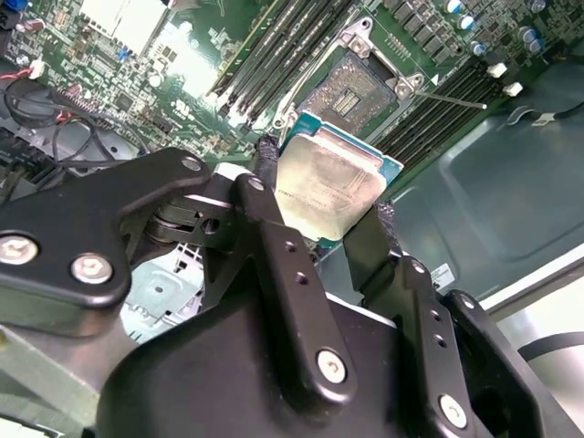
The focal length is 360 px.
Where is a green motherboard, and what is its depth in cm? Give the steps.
Pixel: (203, 77)
Opposite edges: (53, 86), (516, 86)
Apparent span = 516 − 53 = 463 px
Actual span ≈ 34.2 cm
Distance = focal length × actual span ÷ apparent span = 360 × 34.2 ÷ 463 = 26.6 cm
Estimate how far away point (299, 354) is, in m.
0.061
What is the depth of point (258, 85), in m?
0.268
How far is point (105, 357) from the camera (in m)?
0.060
